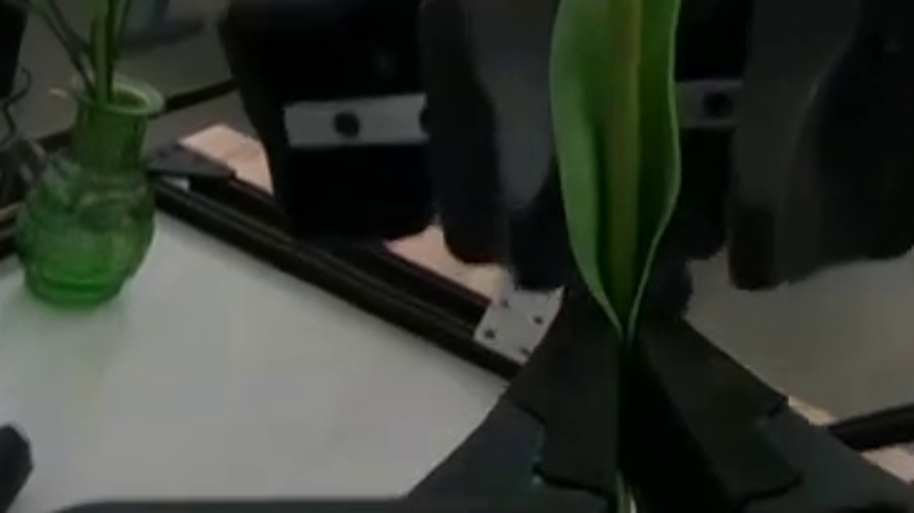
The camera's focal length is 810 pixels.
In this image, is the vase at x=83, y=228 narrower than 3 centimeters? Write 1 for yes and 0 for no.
0
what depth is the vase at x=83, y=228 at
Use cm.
Roughly 46.1 centimeters from the viewpoint.
